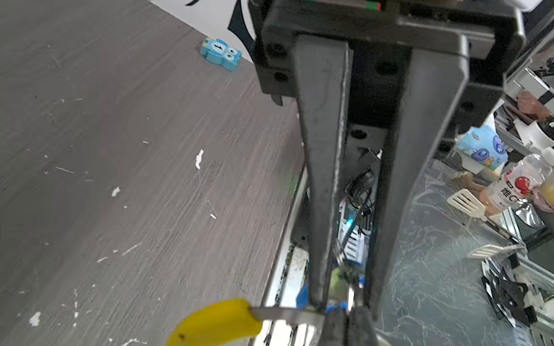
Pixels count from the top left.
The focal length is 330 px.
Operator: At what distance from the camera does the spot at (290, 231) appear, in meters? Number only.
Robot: 0.498
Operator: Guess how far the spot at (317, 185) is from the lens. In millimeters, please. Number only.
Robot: 98
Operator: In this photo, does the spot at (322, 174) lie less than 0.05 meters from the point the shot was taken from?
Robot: No
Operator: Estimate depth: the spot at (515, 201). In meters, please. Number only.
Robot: 0.672
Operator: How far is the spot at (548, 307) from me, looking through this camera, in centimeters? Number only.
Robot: 60.0
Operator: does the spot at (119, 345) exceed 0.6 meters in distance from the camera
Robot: No
